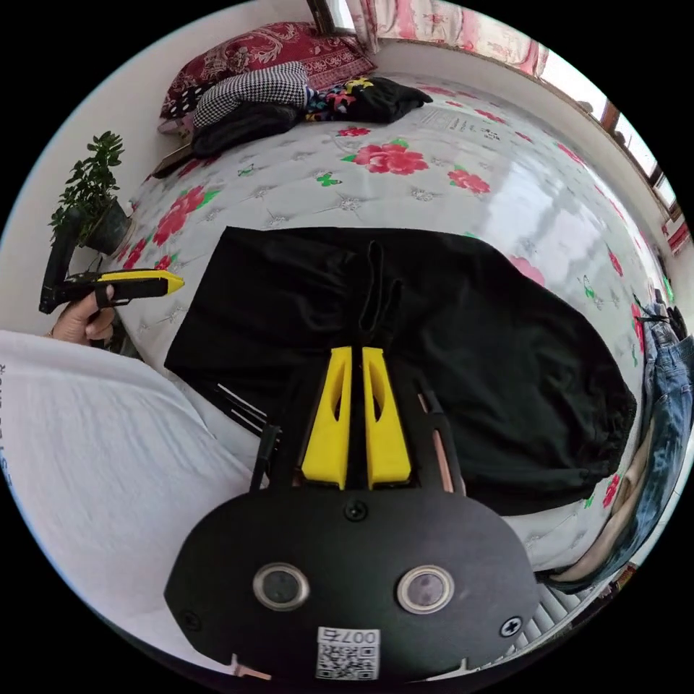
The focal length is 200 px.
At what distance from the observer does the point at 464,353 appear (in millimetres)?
264

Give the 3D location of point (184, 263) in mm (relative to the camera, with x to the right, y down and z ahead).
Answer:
(-426, -237, 393)

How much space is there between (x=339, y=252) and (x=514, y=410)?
37.2 centimetres

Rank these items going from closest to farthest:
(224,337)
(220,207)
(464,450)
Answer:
(464,450)
(224,337)
(220,207)

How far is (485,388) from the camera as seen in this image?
0.820 feet

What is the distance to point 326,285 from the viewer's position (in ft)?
0.978

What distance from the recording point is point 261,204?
1.277 feet

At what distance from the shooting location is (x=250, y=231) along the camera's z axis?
0.364 m

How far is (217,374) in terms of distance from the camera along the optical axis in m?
0.295

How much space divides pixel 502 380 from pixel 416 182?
17.61 inches

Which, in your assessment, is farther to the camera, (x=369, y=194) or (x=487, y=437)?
(x=369, y=194)

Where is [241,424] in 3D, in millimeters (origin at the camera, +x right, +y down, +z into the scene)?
(-168, 109, 280)

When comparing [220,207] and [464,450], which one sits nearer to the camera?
[464,450]

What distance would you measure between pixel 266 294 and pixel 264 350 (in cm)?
9.6

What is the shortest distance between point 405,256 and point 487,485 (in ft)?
1.200

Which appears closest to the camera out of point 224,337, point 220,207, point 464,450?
point 464,450

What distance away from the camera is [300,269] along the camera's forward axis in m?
0.306

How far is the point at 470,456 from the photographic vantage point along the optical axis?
22.9 cm

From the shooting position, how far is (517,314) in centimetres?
26.1

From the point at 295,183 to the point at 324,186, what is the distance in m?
0.085

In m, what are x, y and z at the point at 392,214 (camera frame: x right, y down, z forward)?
(0.086, -0.274, 0.337)

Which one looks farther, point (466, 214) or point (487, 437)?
point (466, 214)

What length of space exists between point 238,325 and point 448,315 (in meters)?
0.332
